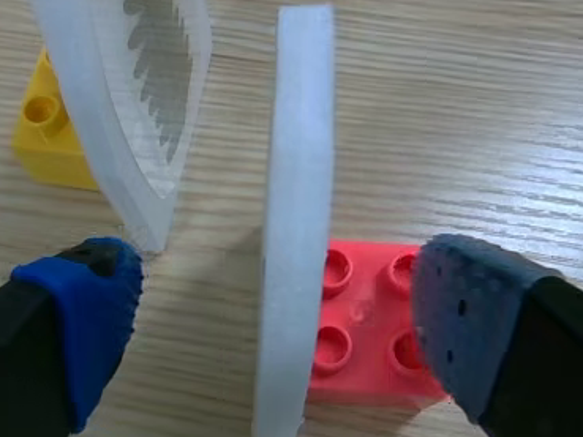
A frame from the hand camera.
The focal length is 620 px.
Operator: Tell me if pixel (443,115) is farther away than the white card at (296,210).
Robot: yes
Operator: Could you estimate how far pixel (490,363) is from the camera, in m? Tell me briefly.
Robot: The distance between the lens and pixel (490,363) is 0.109m.
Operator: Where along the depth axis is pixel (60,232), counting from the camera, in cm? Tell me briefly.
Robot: Pixel (60,232) has a depth from the camera of 15.3cm.
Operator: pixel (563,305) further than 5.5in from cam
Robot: no
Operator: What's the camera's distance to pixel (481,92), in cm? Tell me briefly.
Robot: Pixel (481,92) appears at a camera distance of 17.7cm.
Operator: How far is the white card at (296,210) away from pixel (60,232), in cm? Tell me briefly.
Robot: The Euclidean distance from the white card at (296,210) to pixel (60,232) measures 9.5cm.
